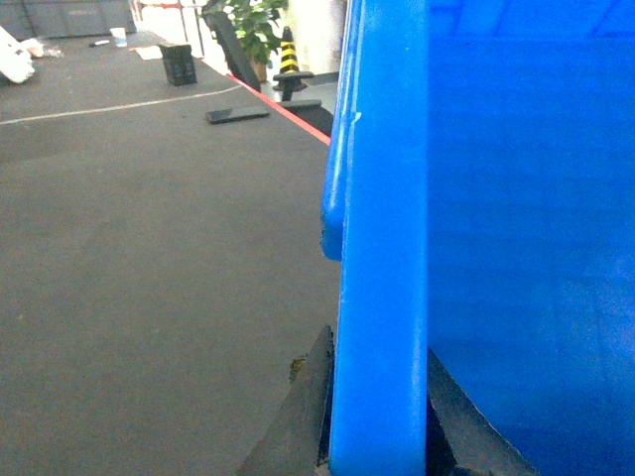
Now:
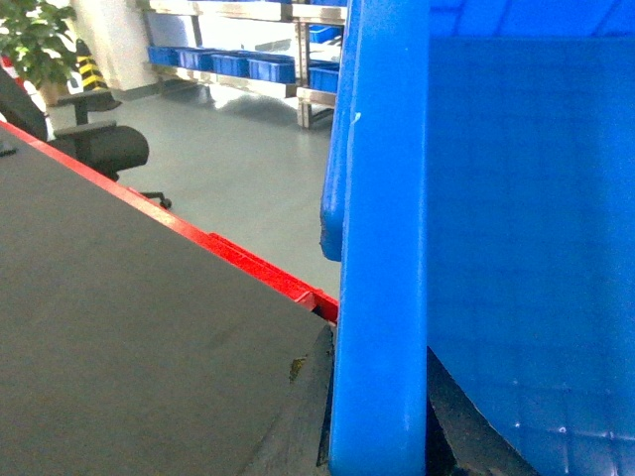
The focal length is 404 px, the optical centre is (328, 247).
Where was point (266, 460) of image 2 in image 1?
on the gripper
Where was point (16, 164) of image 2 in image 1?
[270, 125]
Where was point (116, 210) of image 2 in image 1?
hidden
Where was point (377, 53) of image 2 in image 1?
moved
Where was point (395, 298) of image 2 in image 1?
moved
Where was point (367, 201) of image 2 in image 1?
moved
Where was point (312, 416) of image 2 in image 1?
on the gripper
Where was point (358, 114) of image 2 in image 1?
moved
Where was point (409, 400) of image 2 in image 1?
on the gripper
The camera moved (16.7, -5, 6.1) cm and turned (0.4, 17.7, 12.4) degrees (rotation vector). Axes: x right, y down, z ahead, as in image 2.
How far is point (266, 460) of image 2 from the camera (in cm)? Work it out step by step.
Same point in image 1: it moves with the camera, so can't triangulate
Estimated depth ~ 6.5 cm
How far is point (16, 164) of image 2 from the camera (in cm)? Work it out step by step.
Same point in image 1: (270, 125)
Lens distortion: small
Without the rotation = (270, 125) rotated by (-0.4, -17.7, -12.4) degrees = (105, 146)
Shift in x = 105 - 16 = 89 px
Pixels from centre = 105 - 328 = -223 px
Depth = (focal length * move right - pixels from centre * move ahead) / shift = (404 * 16.7 - (-223) * 6.1) / 89 = (6746.8 - (-1360.3)) / 89 = 8107.1 / 89 = 91.1 cm
